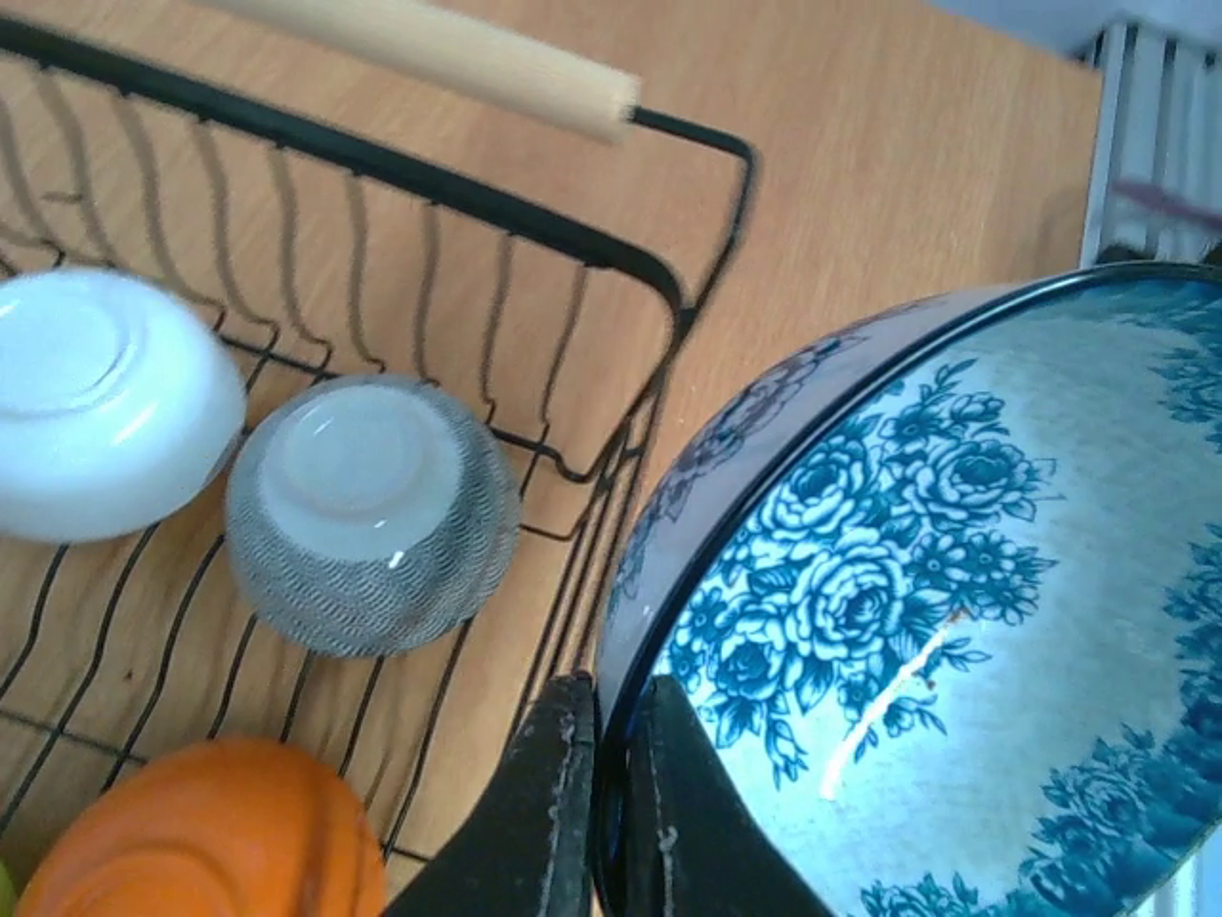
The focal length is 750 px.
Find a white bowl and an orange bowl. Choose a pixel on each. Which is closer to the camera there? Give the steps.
White bowl: at (98, 400), depth: about 26.1 cm
Orange bowl: at (212, 831), depth: about 22.4 cm
Comparison: 22.4 < 26.1
Answer: orange bowl
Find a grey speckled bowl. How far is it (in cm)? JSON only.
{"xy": [371, 509], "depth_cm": 25.5}
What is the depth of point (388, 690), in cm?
31.5
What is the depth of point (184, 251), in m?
0.373
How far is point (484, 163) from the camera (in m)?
0.417
